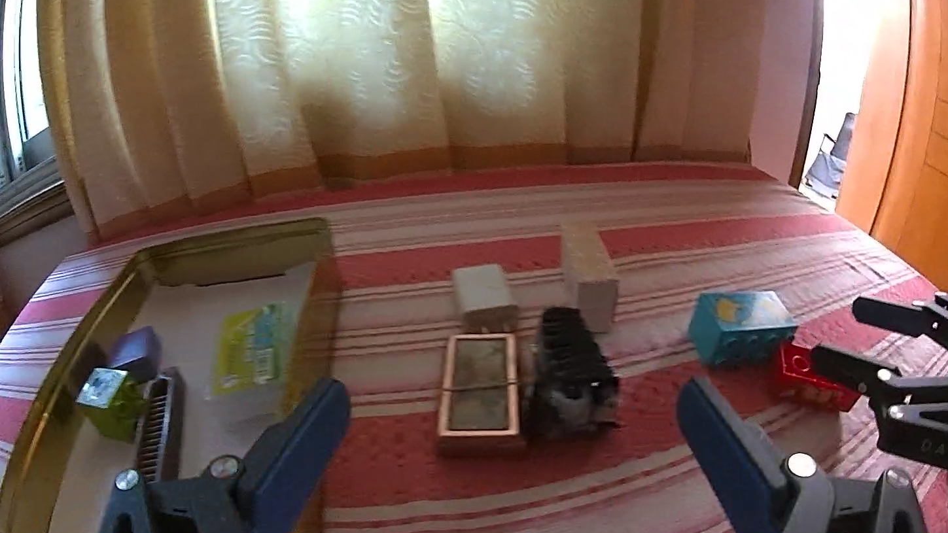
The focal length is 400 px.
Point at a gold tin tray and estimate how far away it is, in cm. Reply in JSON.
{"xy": [267, 249], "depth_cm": 27.1}
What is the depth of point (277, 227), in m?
0.266
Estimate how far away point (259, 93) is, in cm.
34.0
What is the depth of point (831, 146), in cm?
313.0
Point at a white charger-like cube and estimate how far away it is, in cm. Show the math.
Position in the image: (485, 299)
Edge pixels: (456, 304), (512, 295)
Size in pixels = √((512 - 456)² + (304 - 295)²) = 57 px
Physical size ≈ 3.5 cm
Distance from the camera = focal length × physical size / size in pixels = 400 × 3.5 / 57 = 24.6 cm
